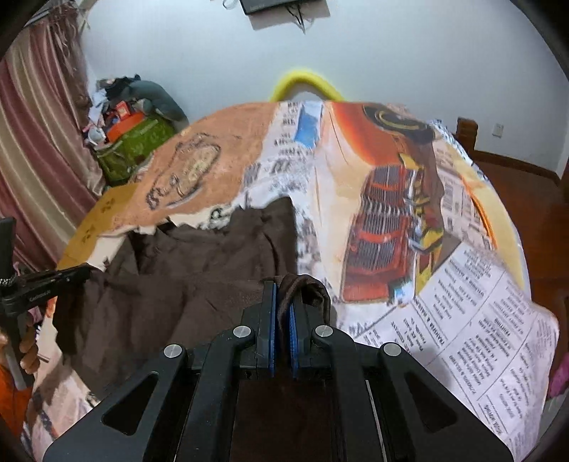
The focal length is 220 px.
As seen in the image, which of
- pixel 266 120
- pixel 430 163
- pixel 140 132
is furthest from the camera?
pixel 140 132

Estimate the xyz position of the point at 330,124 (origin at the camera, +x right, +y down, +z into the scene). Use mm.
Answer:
(104, -221, 389)

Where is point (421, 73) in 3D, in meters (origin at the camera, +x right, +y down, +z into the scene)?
(0.742, -0.840, 0.715)

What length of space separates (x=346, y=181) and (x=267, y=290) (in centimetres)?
20.6

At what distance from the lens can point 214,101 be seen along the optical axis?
3.905 ft

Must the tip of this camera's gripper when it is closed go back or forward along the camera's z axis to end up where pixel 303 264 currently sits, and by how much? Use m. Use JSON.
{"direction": "forward", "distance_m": 0.034}

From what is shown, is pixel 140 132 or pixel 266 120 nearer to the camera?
pixel 266 120

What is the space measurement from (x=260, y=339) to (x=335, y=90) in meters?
1.262

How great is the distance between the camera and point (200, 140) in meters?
0.487

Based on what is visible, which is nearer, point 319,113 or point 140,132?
point 319,113

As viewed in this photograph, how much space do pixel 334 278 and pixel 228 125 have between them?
0.495 meters

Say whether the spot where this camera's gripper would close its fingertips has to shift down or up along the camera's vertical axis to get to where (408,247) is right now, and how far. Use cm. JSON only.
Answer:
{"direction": "up", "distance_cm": 2.8}

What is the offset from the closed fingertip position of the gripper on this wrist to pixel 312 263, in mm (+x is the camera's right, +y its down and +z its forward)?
(24, -16, 31)

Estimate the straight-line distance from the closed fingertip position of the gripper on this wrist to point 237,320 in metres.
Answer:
0.039

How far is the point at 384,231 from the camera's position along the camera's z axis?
0.156 meters

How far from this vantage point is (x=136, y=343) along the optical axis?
14.5 centimetres

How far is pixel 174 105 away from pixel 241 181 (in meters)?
1.367

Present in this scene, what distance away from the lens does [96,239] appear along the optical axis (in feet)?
1.652

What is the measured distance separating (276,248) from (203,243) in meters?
0.091

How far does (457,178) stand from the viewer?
0.249m

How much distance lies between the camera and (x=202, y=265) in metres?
0.196

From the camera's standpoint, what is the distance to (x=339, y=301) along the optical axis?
138 mm

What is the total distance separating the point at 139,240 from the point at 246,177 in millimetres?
179

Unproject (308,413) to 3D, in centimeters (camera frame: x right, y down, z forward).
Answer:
(1.5, 8.9, 8.3)

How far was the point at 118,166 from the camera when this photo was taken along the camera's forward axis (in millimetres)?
1239

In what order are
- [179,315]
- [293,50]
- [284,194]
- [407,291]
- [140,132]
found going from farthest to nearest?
[140,132], [293,50], [284,194], [179,315], [407,291]

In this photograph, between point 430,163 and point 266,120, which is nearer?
point 430,163
